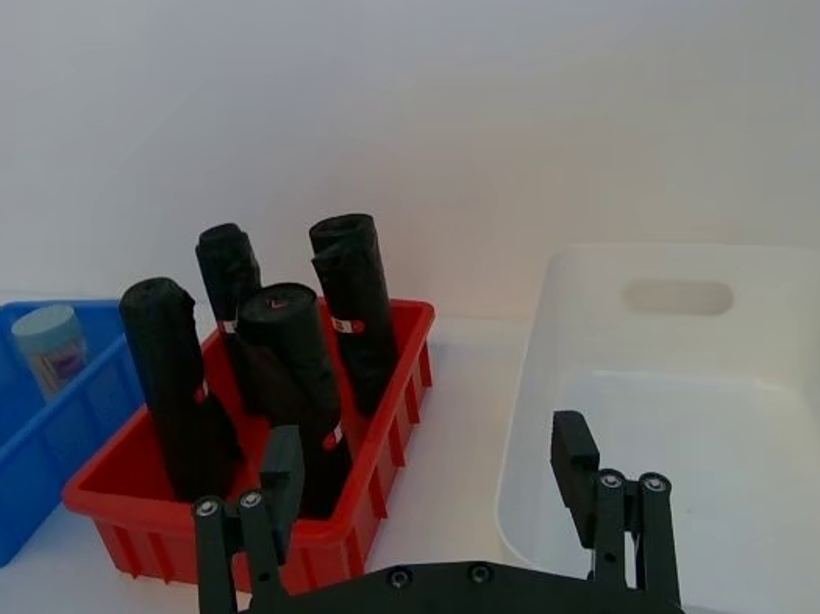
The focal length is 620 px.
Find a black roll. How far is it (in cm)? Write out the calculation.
Location: (344, 241)
Endpoints: (333, 319), (390, 308)
Size in the image = √((390 - 333)² + (319 - 308)²) = 58 px
Physical size ≈ 4.3 cm
Distance from the camera = focal length · physical size / size in the image = 620 · 4.3 / 58 = 46.0 cm
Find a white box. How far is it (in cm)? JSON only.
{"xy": [733, 371], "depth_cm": 47.2}
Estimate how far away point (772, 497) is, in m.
0.379
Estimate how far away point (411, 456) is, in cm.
45.3
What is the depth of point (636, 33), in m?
0.473
